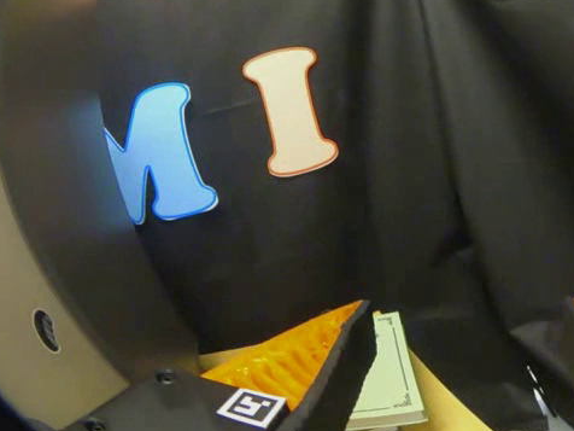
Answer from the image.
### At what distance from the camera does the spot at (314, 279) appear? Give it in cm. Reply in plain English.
The camera sees the spot at (314, 279) at a depth of 92 centimeters.

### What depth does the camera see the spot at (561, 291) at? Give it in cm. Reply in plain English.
The estimated depth of the spot at (561, 291) from the camera is 59 centimeters.

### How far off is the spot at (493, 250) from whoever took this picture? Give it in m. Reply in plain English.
The depth of the spot at (493, 250) is 0.68 meters.

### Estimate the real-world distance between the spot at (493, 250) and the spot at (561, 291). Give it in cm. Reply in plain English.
The direct distance between the spot at (493, 250) and the spot at (561, 291) works out to 17 centimeters.

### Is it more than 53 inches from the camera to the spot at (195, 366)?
nope

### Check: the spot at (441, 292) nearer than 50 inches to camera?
yep

